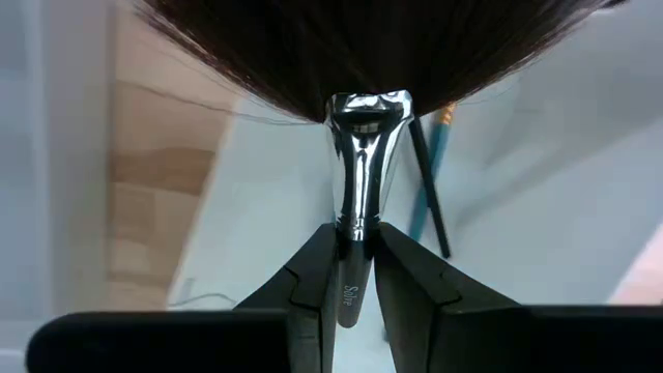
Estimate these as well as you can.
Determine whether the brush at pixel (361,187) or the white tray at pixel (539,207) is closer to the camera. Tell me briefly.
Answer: The brush is nearer the lens.
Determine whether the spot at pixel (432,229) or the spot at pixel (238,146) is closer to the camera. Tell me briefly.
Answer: The spot at pixel (238,146) is nearer the lens.
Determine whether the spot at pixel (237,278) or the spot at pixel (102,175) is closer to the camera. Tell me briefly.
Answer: The spot at pixel (102,175) is nearer the lens.
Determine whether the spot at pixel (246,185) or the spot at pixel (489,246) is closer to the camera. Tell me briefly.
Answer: The spot at pixel (246,185) is nearer the lens.
